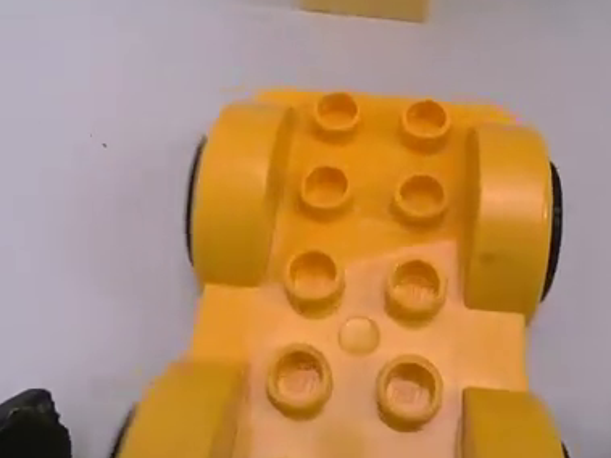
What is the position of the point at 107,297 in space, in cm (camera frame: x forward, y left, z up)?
(12.5, 3.8, -1.3)

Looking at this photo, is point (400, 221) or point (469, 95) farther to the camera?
point (469, 95)

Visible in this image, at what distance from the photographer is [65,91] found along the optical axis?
0.151 meters

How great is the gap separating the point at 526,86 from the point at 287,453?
0.102m

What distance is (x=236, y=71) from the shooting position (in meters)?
0.151

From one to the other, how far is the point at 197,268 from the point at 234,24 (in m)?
0.080

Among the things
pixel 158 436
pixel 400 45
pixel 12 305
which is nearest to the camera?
pixel 158 436

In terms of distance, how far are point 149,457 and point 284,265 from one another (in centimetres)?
3.5

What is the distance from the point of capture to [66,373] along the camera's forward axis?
11.9 centimetres

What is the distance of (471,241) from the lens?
0.096 meters

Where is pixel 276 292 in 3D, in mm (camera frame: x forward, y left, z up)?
(102, 4, -10)

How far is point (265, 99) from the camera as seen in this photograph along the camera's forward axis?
0.121m

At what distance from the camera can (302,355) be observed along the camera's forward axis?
9.4 centimetres

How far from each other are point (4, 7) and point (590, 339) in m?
0.160

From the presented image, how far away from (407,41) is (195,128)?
0.183 ft

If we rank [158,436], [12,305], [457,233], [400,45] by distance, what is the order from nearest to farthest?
[158,436], [457,233], [12,305], [400,45]

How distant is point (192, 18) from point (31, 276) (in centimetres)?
7.4

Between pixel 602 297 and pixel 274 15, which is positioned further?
pixel 274 15

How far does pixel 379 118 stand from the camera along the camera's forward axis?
11.6 cm

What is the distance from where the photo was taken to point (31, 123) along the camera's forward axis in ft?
0.480

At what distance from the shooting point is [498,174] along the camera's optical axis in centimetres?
9.6

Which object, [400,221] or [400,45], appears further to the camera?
[400,45]

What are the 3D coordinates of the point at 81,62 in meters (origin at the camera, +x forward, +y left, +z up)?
(0.155, 0.054, 0.040)
